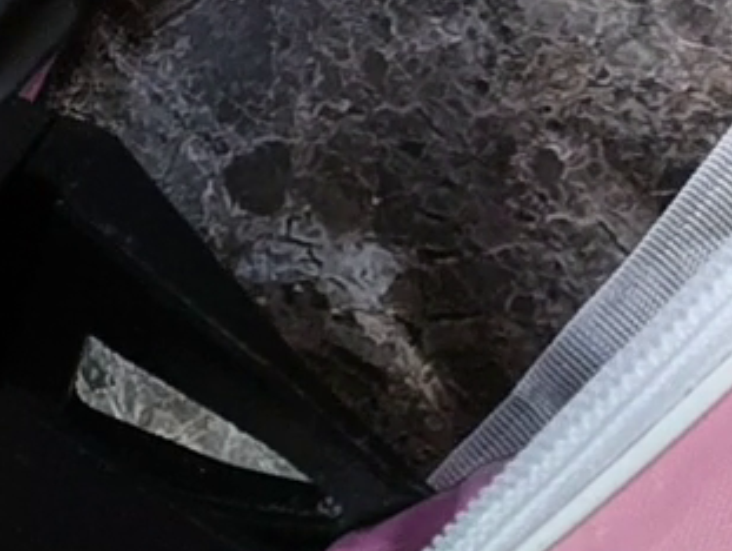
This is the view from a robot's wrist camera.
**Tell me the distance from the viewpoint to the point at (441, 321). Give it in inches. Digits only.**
5.7

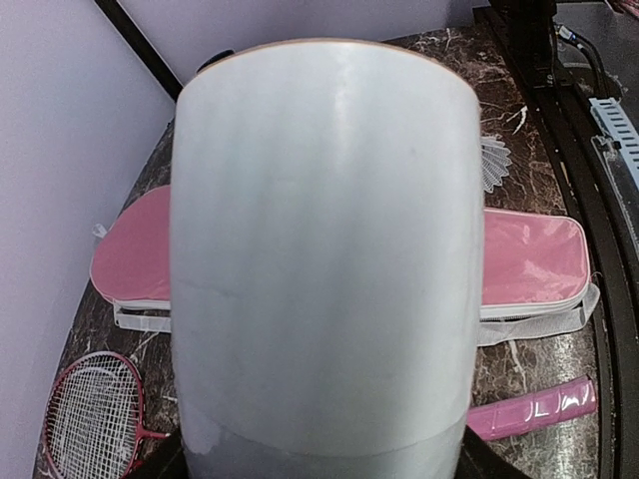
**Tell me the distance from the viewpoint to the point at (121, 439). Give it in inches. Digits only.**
12.4

